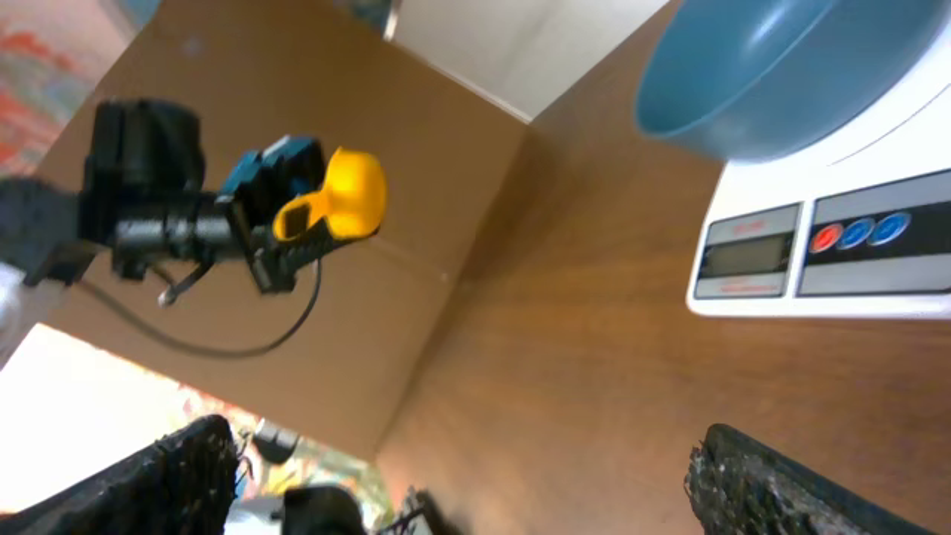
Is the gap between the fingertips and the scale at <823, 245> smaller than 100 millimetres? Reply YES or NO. NO
